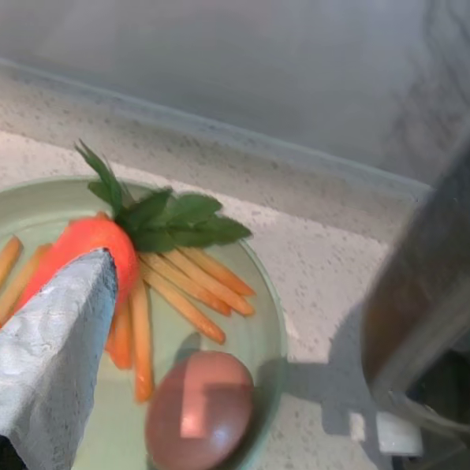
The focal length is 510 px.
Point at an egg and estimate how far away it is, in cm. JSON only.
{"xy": [201, 400], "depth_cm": 22.5}
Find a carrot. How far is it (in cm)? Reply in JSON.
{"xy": [188, 285], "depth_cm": 28.9}
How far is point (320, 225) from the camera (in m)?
0.339
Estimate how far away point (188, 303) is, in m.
0.284
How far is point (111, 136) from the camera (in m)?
0.327
